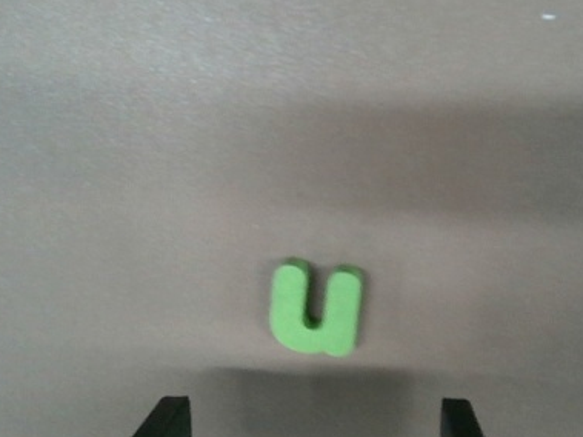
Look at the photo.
the surface at [503, 359] depth: 16 cm
the surface at [389, 5] z distance from camera: 15 cm
the surface at [69, 370] depth: 18 cm
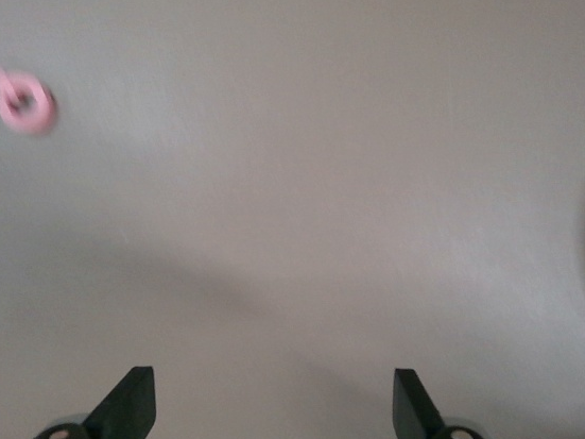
the surface at [117, 73] depth: 27 cm
the surface at [173, 403] z distance from camera: 28 cm
the surface at [447, 277] depth: 28 cm
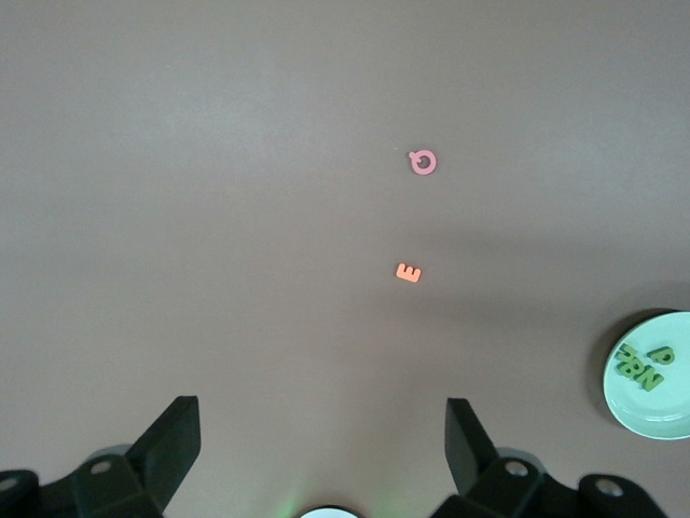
the surface at [452, 209] depth: 59 cm
the surface at [389, 398] z distance from camera: 65 cm
the surface at [124, 369] depth: 67 cm
